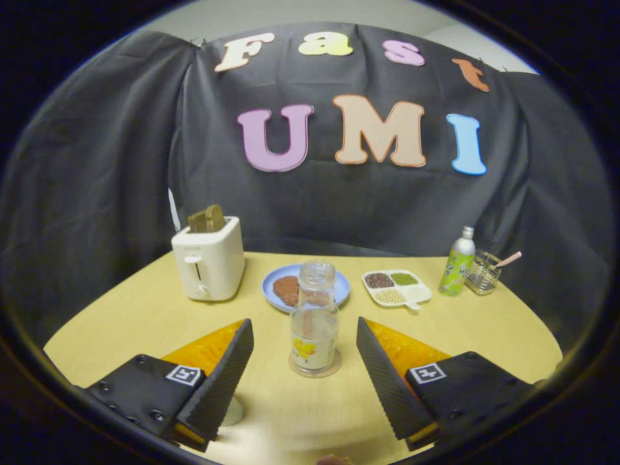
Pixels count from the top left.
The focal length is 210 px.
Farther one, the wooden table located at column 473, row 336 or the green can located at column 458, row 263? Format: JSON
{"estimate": "green can"}
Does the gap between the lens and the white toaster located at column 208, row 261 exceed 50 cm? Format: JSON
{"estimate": false}
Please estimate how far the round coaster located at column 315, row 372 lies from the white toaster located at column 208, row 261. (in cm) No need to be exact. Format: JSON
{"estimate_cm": 30}
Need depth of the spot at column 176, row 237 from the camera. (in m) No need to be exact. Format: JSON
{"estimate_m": 0.38}
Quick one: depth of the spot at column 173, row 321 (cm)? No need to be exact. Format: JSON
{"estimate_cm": 32}
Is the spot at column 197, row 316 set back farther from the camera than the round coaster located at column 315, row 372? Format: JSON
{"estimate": true}
